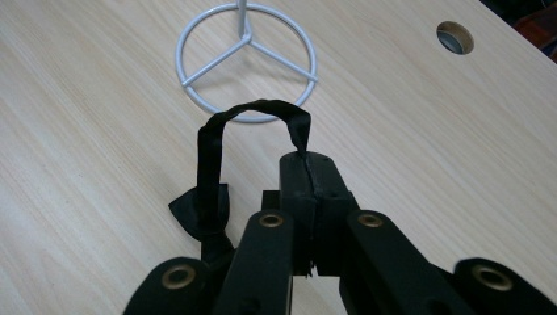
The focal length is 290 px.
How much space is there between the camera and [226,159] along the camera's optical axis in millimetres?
245

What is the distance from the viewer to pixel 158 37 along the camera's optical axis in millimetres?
272

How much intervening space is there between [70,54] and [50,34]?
0.027 meters

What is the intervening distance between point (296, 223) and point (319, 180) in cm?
1.6

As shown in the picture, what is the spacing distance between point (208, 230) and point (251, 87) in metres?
0.136

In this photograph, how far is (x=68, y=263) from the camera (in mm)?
200

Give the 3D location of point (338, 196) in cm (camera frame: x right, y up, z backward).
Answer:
(1.7, -1.1, -8.2)

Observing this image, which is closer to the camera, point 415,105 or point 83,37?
point 83,37

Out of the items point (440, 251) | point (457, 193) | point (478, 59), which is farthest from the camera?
point (478, 59)

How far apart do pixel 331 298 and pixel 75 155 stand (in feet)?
0.762

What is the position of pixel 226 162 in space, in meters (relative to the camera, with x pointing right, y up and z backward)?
(-0.044, -0.004, -0.244)

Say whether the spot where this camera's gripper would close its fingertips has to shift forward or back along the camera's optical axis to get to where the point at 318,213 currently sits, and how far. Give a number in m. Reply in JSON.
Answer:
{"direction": "back", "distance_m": 0.029}

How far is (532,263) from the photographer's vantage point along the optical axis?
26.3cm

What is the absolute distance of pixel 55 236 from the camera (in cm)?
20.4

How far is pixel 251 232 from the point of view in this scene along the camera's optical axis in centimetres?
6.9

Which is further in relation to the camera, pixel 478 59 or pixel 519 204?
pixel 478 59

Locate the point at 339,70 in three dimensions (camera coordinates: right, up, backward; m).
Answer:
(0.064, 0.090, -0.295)

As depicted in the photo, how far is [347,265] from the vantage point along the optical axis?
0.075 meters

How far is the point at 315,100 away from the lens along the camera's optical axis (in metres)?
0.278

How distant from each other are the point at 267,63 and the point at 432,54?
19.3 cm

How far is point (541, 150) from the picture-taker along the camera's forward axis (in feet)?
1.002

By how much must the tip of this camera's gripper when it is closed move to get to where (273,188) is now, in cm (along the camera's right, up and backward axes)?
(-1.2, -2.0, -13.1)

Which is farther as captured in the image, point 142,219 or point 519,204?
point 519,204

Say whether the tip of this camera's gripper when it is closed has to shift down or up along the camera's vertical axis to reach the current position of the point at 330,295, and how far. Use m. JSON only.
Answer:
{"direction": "down", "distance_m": 0.103}

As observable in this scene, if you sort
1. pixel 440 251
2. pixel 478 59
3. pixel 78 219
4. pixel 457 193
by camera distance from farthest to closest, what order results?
1. pixel 478 59
2. pixel 457 193
3. pixel 440 251
4. pixel 78 219

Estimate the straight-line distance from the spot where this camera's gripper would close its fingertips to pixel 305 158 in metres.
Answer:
0.008

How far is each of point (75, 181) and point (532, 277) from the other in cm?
40.0
